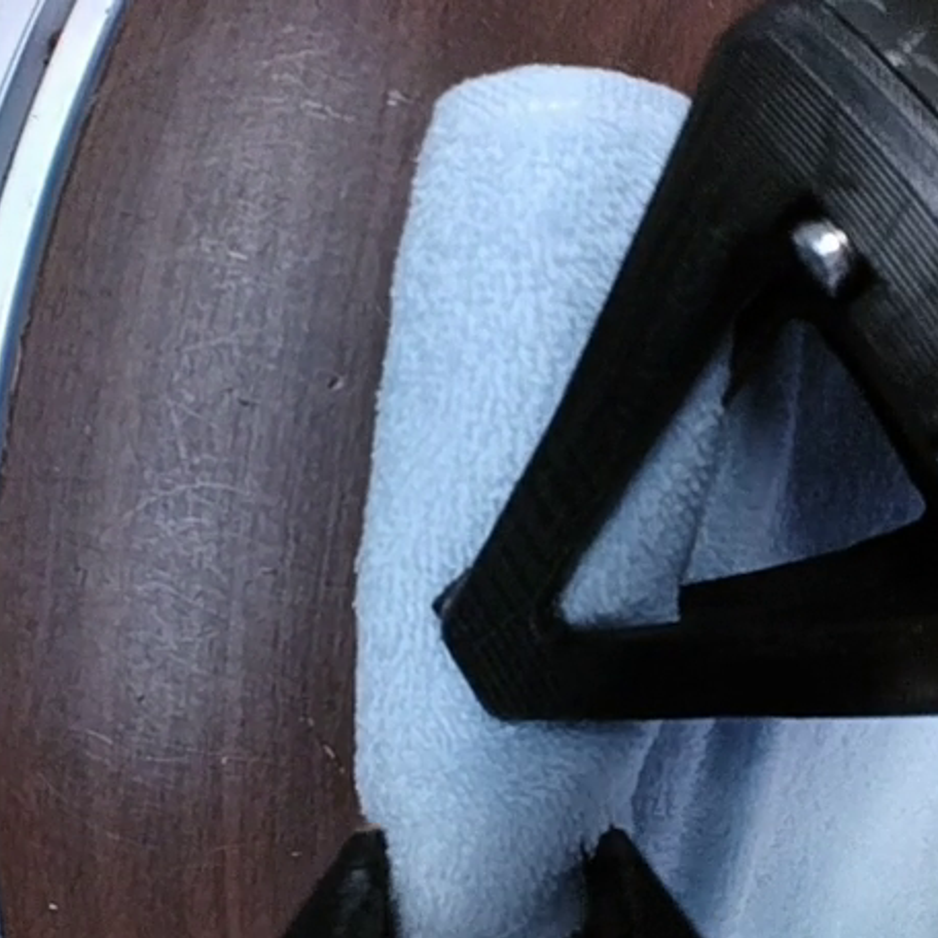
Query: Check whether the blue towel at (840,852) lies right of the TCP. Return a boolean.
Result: true
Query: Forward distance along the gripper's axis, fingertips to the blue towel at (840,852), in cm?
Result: Close to 1.2 centimetres.
